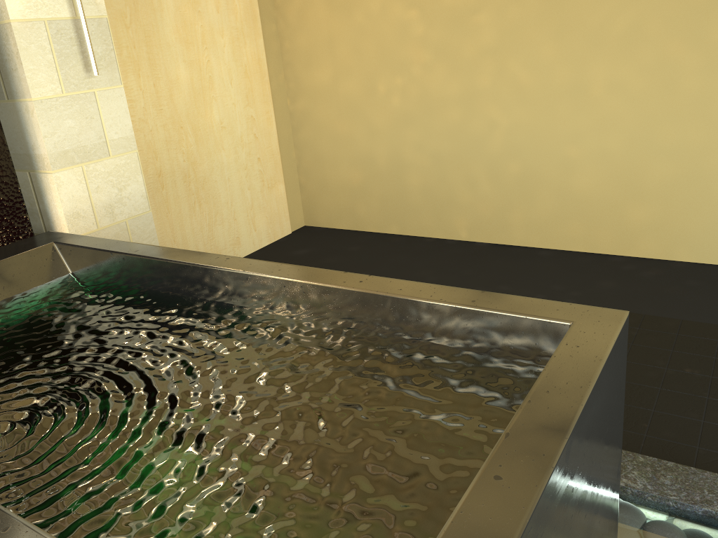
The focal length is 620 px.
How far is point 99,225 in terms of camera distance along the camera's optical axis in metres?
2.93

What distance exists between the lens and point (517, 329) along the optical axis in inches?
53.8

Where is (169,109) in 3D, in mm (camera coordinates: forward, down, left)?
(3593, -867, 1096)

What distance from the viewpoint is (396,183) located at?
13.9 feet

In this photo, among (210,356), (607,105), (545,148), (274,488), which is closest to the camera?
(274,488)

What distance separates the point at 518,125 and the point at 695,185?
99cm

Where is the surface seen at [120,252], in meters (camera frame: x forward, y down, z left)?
(2.08, -0.02, 0.80)

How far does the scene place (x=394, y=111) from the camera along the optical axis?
404 centimetres

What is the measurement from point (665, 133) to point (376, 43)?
1794 millimetres

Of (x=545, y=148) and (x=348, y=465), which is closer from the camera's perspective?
(x=348, y=465)

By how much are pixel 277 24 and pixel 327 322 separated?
10.6 ft

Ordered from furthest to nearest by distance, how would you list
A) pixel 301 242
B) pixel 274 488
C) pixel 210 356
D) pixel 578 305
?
pixel 301 242
pixel 210 356
pixel 578 305
pixel 274 488

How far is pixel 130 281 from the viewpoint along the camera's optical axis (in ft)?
6.91

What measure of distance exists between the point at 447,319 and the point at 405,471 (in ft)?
1.50

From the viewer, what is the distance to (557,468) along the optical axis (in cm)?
91

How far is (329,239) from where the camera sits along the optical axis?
441 cm

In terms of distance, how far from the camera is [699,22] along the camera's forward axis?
2.99 m

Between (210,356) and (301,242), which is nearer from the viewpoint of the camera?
(210,356)

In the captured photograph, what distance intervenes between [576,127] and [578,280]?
2.83 ft

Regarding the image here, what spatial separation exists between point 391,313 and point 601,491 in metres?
0.60

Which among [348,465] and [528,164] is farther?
[528,164]

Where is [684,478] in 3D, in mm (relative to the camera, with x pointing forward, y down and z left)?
(1767, 622, -926)

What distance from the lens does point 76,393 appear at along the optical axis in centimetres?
145
